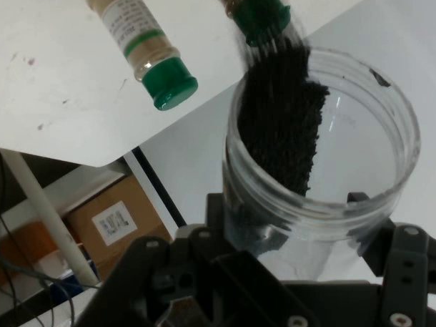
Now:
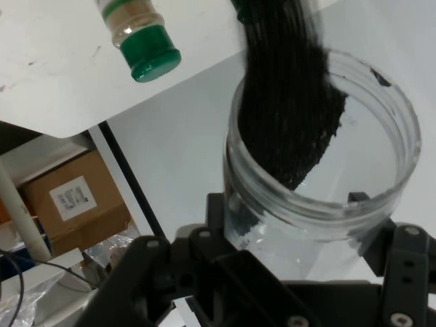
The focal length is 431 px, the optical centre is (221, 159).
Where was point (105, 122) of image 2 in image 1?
[138, 148]
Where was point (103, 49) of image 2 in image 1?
[129, 82]
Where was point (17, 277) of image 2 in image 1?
[67, 302]
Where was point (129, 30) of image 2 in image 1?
[149, 64]
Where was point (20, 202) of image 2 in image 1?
[65, 230]
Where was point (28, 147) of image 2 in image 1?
[68, 178]
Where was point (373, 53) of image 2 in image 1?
[395, 53]
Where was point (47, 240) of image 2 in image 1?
[93, 266]
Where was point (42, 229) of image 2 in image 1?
[88, 255]
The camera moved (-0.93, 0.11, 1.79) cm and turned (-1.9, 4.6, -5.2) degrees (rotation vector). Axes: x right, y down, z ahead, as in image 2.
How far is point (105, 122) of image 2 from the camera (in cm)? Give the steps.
In image 1: (138, 148)
Lens distortion: small
Corrected for the turn = (138, 148) rotated by (1.9, -4.6, 5.2) degrees = (103, 124)
Disparity in x = 103 - 105 = -2 px, too small to triangulate
Estimated depth: about 84.3 cm
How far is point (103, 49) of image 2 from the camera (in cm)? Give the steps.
In image 1: (129, 82)
Lens distortion: small
Corrected for the turn = (129, 82) rotated by (1.9, -4.6, 5.2) degrees = (100, 56)
Disparity in y = 56 - 49 = 7 px, too small to triangulate
Estimated depth: about 46.7 cm
